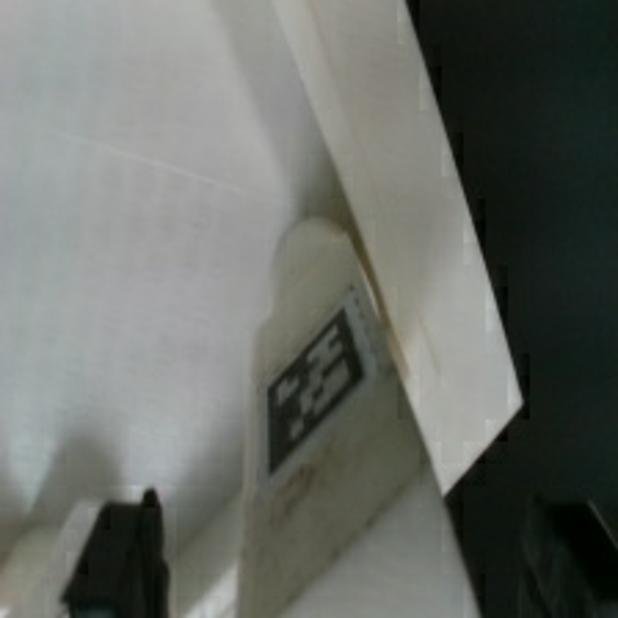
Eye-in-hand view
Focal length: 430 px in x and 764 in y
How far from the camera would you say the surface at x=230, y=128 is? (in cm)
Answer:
The z-distance from the camera to the surface at x=230, y=128 is 13.8 centimeters.
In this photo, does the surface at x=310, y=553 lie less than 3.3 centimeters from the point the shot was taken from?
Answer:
No.
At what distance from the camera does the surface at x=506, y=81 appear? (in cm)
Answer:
The camera sees the surface at x=506, y=81 at a depth of 14.5 centimeters.
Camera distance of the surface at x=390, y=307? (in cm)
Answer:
From the lens, the surface at x=390, y=307 is about 12.6 centimeters away.
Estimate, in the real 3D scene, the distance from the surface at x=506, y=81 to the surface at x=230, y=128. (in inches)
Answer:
The estimated distance from the surface at x=230, y=128 to the surface at x=506, y=81 is 3.6 inches.
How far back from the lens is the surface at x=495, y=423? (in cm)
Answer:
From where the picture was taken, the surface at x=495, y=423 is about 13.6 centimeters away.
